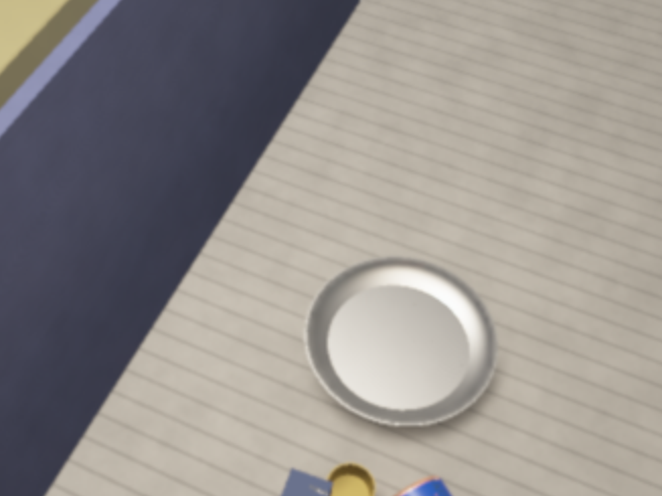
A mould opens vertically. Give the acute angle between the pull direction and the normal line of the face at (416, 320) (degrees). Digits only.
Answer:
0
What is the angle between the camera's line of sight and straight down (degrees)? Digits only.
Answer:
35
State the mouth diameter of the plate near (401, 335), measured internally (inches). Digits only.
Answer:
8.7
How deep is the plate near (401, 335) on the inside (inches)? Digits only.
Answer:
0.8
